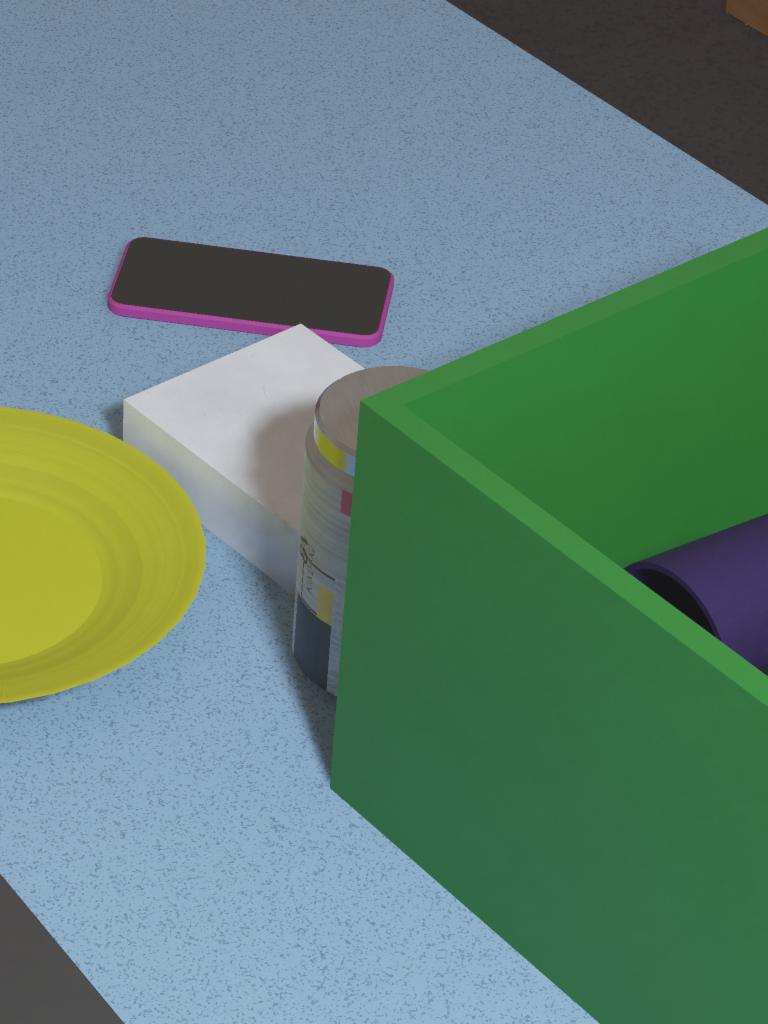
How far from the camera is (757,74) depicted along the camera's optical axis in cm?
384.5

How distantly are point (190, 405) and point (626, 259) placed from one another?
33.9 cm

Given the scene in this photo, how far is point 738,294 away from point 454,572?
0.741 feet

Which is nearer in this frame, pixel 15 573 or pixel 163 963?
pixel 163 963

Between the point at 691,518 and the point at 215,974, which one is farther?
the point at 691,518

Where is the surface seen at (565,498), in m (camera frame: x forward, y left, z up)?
(1.430, -0.083, 0.006)

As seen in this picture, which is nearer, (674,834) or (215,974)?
(674,834)

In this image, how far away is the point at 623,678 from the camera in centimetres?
123.9

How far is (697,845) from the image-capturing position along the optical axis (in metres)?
1.24

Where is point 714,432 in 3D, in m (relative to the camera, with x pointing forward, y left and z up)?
(1.484, -0.157, 0.038)

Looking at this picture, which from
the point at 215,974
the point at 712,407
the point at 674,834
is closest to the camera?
the point at 674,834

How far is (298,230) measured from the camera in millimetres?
1831

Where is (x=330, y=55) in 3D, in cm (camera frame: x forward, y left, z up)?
(200.0, 3.4, 29.2)

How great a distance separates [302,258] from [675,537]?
37.4 centimetres

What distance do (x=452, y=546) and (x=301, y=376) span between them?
0.36 m

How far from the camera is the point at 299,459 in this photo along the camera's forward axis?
5.184 feet

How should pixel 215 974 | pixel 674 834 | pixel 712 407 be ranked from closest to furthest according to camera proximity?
pixel 674 834
pixel 215 974
pixel 712 407

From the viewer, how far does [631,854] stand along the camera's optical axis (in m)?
1.28

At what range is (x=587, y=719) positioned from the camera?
4.160 ft

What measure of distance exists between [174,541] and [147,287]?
246 millimetres

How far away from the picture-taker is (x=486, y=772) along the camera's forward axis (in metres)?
1.34

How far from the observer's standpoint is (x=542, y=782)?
4.295 ft

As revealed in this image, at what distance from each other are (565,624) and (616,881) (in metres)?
0.12
